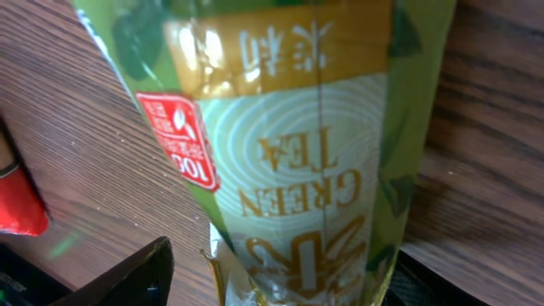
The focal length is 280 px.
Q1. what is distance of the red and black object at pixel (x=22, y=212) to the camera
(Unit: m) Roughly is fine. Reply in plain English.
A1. Estimated at 0.20 meters.

